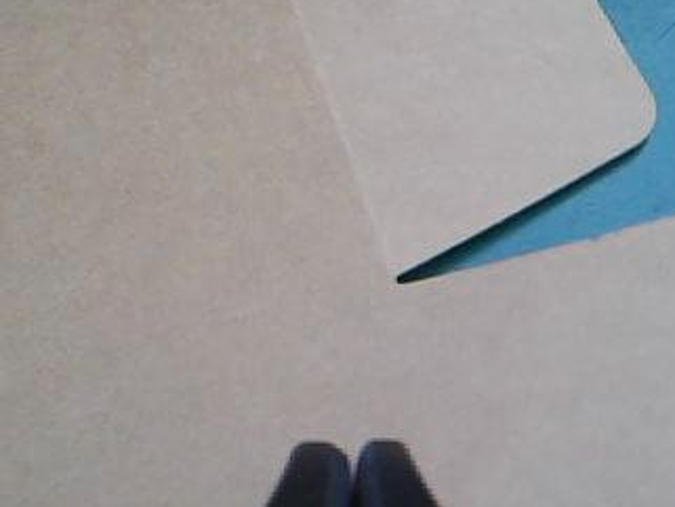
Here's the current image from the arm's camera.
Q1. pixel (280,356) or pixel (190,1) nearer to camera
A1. pixel (280,356)

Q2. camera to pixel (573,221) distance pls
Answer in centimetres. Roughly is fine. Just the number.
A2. 30

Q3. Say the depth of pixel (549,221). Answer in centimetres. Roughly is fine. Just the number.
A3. 30

